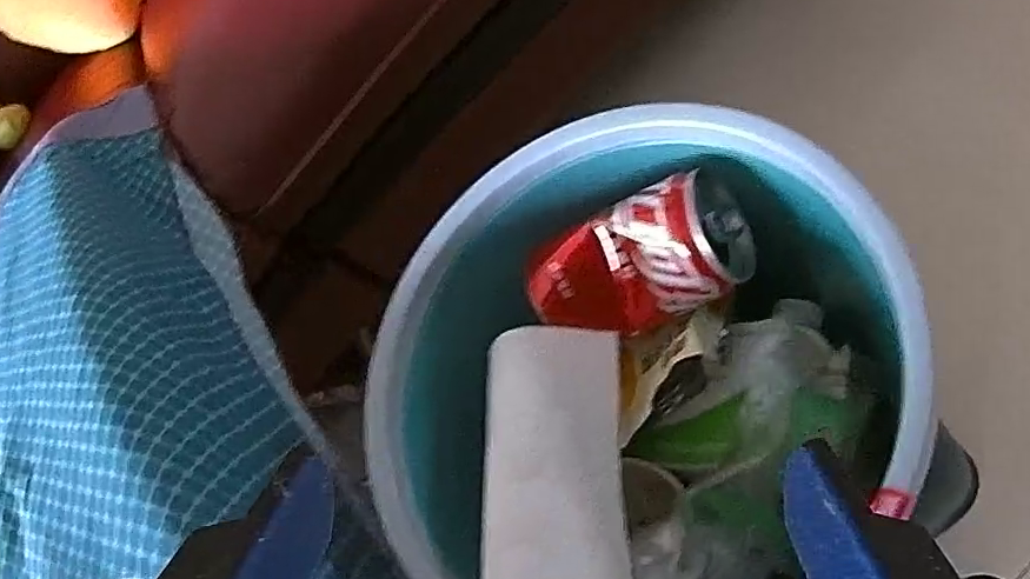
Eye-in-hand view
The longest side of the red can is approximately 10.2 cm.
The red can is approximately 5.5 cm in width.
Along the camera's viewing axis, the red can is 29.3 cm out.
